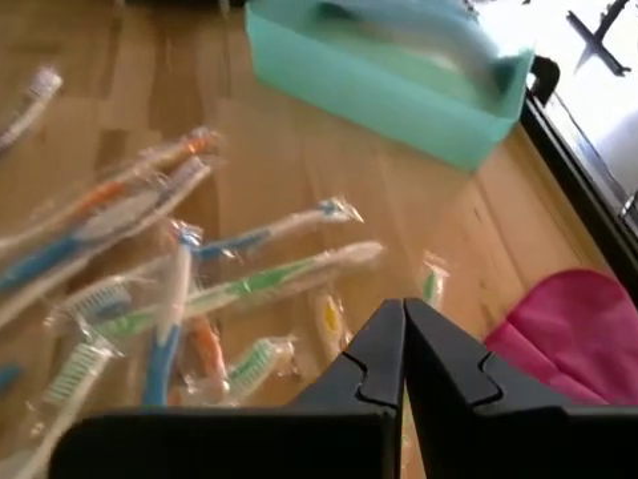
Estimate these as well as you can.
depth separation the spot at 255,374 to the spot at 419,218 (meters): 0.119
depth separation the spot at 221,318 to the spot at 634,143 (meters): 1.752
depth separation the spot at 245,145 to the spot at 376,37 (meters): 0.139
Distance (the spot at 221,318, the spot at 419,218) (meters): 0.171
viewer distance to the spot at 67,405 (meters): 0.217
